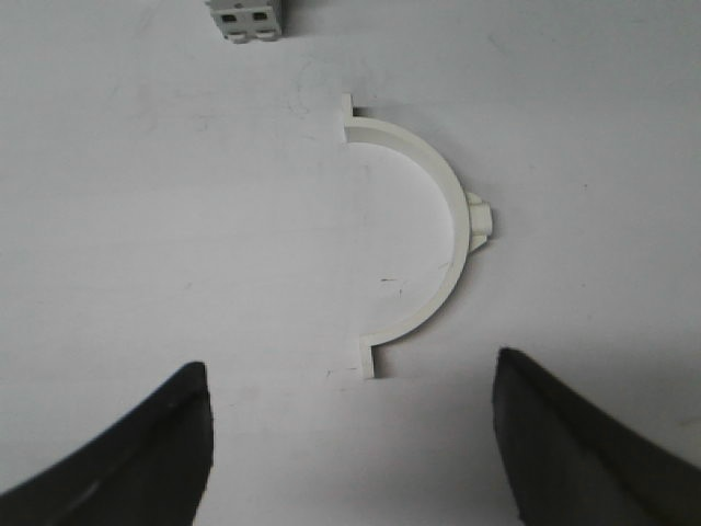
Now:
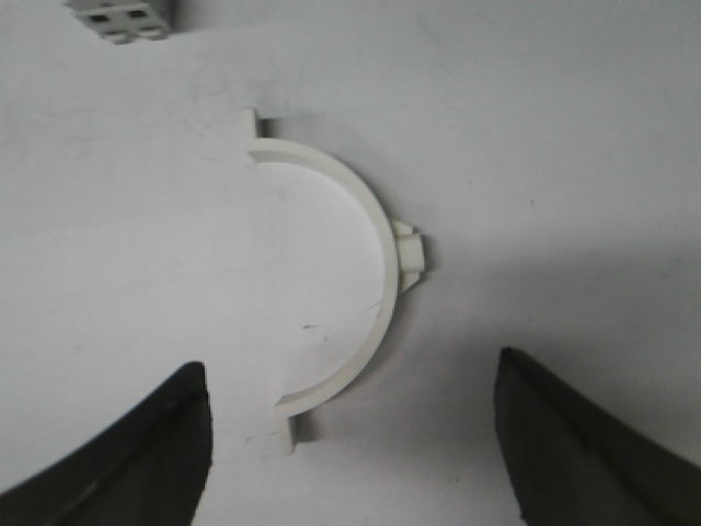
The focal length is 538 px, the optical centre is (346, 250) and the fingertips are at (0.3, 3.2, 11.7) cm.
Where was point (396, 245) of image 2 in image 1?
[468, 210]
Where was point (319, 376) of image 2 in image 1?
[395, 320]
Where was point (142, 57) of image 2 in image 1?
[257, 54]
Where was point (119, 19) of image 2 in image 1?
[244, 20]
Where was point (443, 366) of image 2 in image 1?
[503, 320]
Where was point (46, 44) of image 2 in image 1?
[179, 39]
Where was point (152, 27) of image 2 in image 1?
[267, 30]
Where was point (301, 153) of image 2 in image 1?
[391, 130]
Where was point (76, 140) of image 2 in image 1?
[197, 116]
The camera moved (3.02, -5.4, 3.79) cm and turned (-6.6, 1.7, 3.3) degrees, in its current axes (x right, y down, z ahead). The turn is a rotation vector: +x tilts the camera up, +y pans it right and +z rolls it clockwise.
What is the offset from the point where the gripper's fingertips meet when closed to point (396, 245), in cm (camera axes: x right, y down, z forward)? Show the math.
Match in image 1: (468, 210)
Lens distortion: small
Corrected for the turn = (468, 210) rotated by (6.6, -1.7, -3.3) degrees = (449, 141)
Disparity in y = 141 - 245 = -104 px
Pixels from centre = 141 - 250 = -109 px
Depth = (focal length * move down - pixels from centre * move ahead) / disparity = (538 * (-5.4) - (-109) * 3.79) / (-104) = (-2905.2 - (-413.11)) / (-104) = -2492.09 / (-104) = 24.0 cm
Right of the camera = (x - centre x) * depth / focal length = (396 - 346) * 24.0 / 538 = 2.2 cm
Down from the camera = (y - centre y) * depth / focal length = (245 - 250) * 24.0 / 538 = -0.2 cm
From the fingertips = (right, down, depth) - fingertips = (2.2, -0.2, 24.0) - (0.3, 3.2, 11.7) = (1.9, -3.4, 12.3) cm
Between the fingers? no
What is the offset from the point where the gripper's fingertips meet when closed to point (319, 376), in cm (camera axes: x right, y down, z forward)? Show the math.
Match in image 1: (395, 320)
Lens distortion: small
Corrected for the turn = (395, 320) rotated by (6.6, -1.7, -3.3) degrees = (381, 255)
Disparity in y = 255 - 376 = -121 px
Pixels from centre = 255 - 250 = 5 px
Depth = (focal length * move down - pixels from centre * move ahead) / disparity = (538 * (-5.4) - 5 * 3.79) / (-121) = (-2905.2 - 18.95) / (-121) = -2924.15 / (-121) = 24.2 cm
Right of the camera = (x - centre x) * depth / focal length = (319 - 346) * 24.2 / 538 = -1.2 cm
Down from the camera = (y - centre y) * depth / focal length = (376 - 250) * 24.2 / 538 = 5.7 cm
From the fingertips = (right, down, depth) - fingertips = (-1.2, 5.7, 24.2) - (0.3, 3.2, 11.7) = (-1.5, 2.5, 12.5) cm
Between the fingers? no
